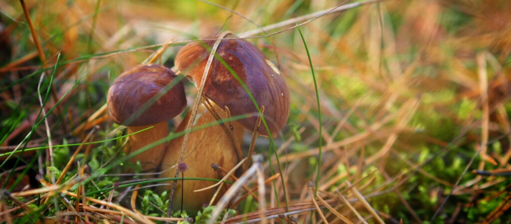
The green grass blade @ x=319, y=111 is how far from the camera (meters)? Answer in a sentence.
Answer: Measured from the camera, the green grass blade @ x=319, y=111 is 0.132 meters away.
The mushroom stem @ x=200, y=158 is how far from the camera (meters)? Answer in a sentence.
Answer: Measured from the camera, the mushroom stem @ x=200, y=158 is 0.154 meters away.
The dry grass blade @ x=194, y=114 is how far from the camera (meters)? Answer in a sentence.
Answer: Measured from the camera, the dry grass blade @ x=194, y=114 is 0.140 meters away.
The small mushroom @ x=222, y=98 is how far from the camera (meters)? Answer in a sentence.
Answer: Measured from the camera, the small mushroom @ x=222, y=98 is 0.133 meters away.
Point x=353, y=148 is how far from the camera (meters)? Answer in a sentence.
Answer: Measured from the camera, point x=353, y=148 is 0.208 meters away.
